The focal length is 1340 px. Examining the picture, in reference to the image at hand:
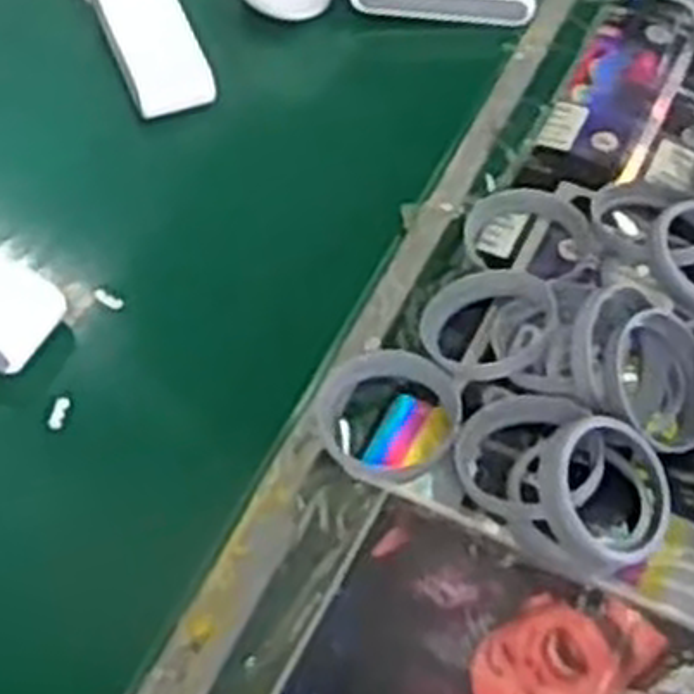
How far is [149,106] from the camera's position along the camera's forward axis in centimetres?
68.3

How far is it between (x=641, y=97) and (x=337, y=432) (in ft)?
0.855

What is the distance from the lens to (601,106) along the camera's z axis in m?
0.685

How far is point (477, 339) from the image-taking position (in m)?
0.589

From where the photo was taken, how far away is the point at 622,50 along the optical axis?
2.329ft

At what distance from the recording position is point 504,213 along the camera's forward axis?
24.92 inches

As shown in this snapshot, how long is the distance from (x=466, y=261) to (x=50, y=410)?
0.197 metres

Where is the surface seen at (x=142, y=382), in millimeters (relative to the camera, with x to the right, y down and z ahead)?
(-91, 15, 611)

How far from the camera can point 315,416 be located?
56.9 cm

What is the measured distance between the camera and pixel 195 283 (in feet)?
2.118

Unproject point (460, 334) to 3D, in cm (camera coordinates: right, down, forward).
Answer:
(5.0, -0.6, 59.4)

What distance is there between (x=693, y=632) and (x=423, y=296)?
0.186m

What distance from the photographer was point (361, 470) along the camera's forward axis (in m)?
0.554

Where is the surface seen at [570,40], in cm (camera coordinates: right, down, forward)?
(12.3, -16.9, 72.0)

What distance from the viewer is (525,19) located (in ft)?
2.413

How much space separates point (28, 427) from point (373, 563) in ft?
0.537

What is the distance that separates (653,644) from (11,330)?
0.988ft

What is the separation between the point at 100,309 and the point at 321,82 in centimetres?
19.6
